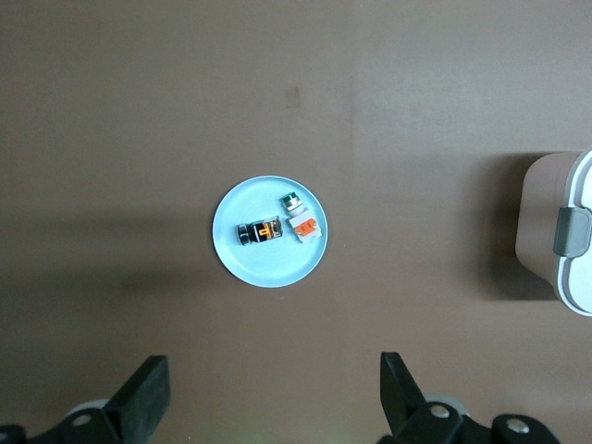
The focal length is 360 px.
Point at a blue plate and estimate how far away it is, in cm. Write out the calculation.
Position in the image: (269, 267)
Endpoints: (212, 232), (327, 232)
Size in pixels = 327 - 212 = 115 px
Actual size ≈ 18.7 cm
Depth = focal length × actual size / size in pixels = 360 × 18.7 / 115 = 58.5 cm
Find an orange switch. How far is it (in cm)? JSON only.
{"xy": [261, 232], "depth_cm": 56.0}
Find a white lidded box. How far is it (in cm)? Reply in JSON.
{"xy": [574, 241], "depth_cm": 45.1}
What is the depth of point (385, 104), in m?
0.56
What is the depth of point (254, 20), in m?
0.53
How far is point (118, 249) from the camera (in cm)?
58.9
